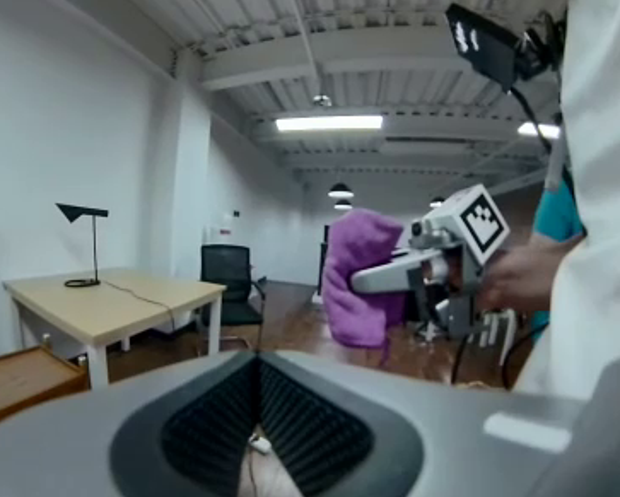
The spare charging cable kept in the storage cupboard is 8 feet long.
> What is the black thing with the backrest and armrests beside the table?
It is an office chair.
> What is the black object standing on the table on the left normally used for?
It is a lamp, used to light up the table.
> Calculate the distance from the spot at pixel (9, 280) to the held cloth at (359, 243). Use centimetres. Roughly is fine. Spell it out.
one hundred seventy-one centimetres
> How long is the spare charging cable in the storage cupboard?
8 feet
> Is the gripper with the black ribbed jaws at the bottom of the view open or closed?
Closed, with its tips together
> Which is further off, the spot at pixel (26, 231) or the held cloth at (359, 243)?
the spot at pixel (26, 231)
